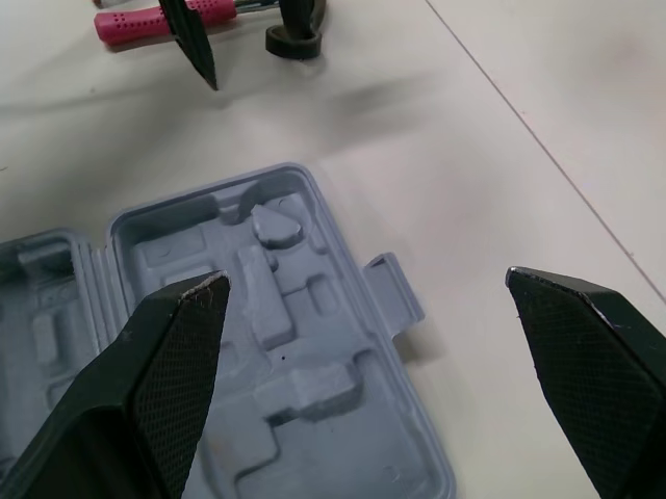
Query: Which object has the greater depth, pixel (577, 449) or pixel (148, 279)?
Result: Pixel (148, 279) is further.
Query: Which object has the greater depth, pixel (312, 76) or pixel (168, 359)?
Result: Pixel (312, 76) is further.
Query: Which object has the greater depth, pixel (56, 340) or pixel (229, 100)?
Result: Pixel (229, 100) is further.
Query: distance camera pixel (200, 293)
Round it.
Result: 0.08 meters from the camera.
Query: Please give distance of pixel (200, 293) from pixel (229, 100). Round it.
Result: Straight line: 0.25 meters.
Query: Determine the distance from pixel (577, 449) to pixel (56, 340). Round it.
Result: About 0.22 meters apart.
